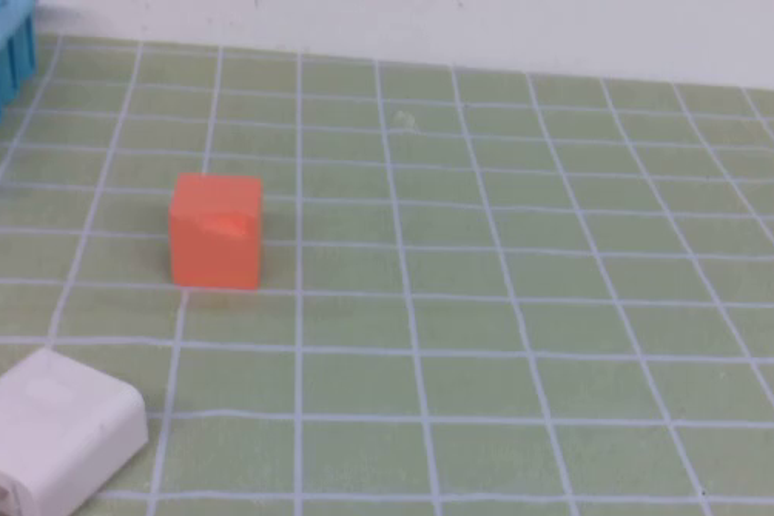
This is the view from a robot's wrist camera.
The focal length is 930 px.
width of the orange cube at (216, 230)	3.7 cm.
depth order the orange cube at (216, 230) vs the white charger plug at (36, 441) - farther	The orange cube.
